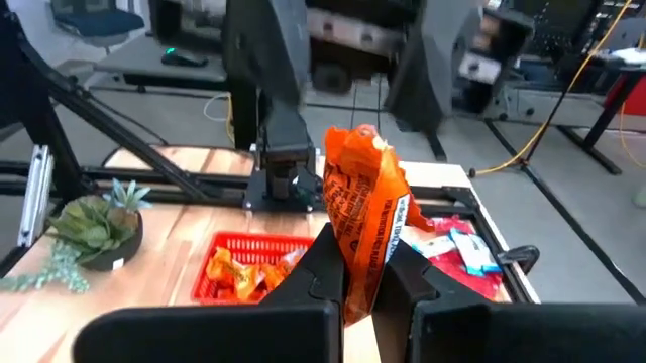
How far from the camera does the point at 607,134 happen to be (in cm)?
305.5

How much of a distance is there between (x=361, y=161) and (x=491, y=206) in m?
2.21

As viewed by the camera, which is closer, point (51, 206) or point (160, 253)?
point (160, 253)

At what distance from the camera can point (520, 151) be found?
8.621 feet

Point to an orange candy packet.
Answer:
[363, 207]

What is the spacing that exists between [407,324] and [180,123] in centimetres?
269.4

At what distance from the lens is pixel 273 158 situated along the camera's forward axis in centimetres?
51.3

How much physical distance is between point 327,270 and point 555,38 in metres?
2.40

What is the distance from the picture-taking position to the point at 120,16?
106.47 inches

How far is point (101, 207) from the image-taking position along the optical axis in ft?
1.39

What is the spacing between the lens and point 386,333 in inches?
3.07

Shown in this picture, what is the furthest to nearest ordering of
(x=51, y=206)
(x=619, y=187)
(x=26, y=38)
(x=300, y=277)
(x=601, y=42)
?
(x=619, y=187), (x=601, y=42), (x=51, y=206), (x=26, y=38), (x=300, y=277)

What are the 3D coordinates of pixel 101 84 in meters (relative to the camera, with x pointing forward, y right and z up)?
(2.865, -2.019, 0.862)

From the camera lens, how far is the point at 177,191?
0.59 m

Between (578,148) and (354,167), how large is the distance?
3467mm

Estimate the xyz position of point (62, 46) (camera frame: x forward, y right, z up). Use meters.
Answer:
(2.651, -2.191, 1.102)

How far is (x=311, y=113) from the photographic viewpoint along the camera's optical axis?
110.30 inches

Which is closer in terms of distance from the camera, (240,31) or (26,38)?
(240,31)
